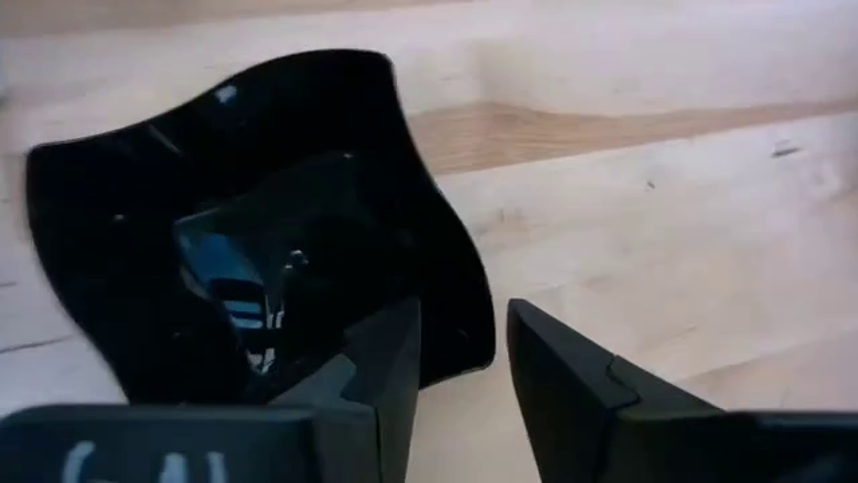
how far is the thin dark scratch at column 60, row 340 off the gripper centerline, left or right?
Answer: Left by 0.111 metres.
